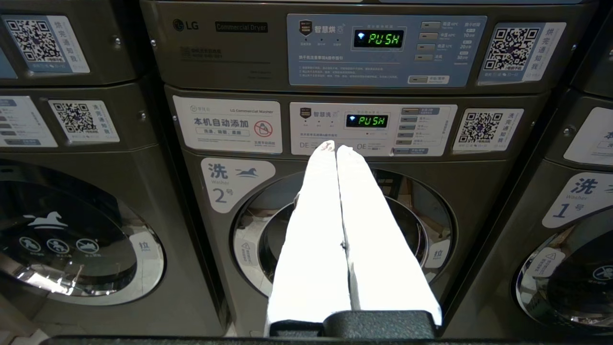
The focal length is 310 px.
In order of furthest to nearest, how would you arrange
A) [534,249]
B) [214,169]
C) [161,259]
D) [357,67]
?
[161,259], [534,249], [214,169], [357,67]

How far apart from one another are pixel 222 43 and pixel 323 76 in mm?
163

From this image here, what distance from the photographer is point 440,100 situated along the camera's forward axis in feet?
1.74

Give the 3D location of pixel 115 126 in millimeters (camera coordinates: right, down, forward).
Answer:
(-364, -92, 599)

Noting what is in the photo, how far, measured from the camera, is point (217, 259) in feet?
2.81

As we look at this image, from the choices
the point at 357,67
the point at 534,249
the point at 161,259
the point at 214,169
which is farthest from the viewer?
the point at 161,259

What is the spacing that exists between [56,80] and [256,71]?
350mm

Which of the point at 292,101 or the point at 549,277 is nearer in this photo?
the point at 292,101

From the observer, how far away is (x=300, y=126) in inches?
22.26

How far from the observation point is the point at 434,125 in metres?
0.56

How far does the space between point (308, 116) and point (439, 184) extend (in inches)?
12.28

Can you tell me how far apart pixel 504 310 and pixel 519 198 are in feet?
1.35

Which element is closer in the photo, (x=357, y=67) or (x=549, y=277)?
(x=357, y=67)

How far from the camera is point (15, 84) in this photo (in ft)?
1.77

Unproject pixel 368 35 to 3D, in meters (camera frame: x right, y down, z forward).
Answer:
(0.090, -0.206, 0.467)

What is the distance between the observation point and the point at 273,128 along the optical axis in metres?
0.57

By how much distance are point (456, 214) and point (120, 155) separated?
2.391ft

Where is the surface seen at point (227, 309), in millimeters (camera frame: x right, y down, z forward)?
(-298, 497, 1172)

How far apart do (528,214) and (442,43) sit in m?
0.46

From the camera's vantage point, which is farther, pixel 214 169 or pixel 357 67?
pixel 214 169

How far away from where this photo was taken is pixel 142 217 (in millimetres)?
753

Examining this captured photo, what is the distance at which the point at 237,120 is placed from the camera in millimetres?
567

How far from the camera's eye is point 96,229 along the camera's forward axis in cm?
79.3
